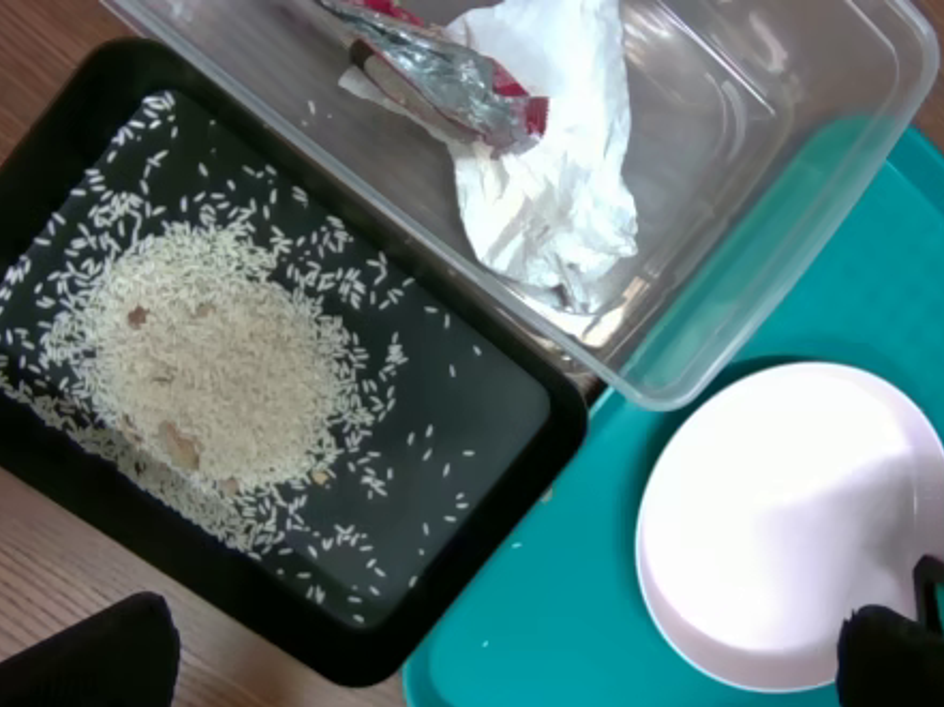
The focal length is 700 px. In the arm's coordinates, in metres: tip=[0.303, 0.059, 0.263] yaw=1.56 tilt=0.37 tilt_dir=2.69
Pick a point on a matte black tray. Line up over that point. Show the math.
Matte black tray: pixel (478, 408)
Going straight down, the gripper lands at: (425, 387)
Error right in the picture ~ 0.027 m
Error up in the picture ~ -0.011 m
Picture right, in the arm's axes = (cos(yaw), sin(yaw)) = (cos(1.56), sin(1.56)) = (0.011, 1.000)
Picture up, in the arm's axes = (-sin(yaw), cos(yaw)) = (-1.000, 0.011)
Move = error right * picture right + error up * picture up = 0.027 * (0.011, 1.000) + (-0.011) * (-1.000, 0.011) = (0.011, 0.027) m
Goal = tip + move = (0.303, 0.059) + (0.011, 0.027) = (0.314, 0.086) m
Length of the move = sqrt(0.011**2 + 0.027**2) = 0.029 m
Lined up before the move (within 0.02 m)? 0.029 >= 0.02, so no
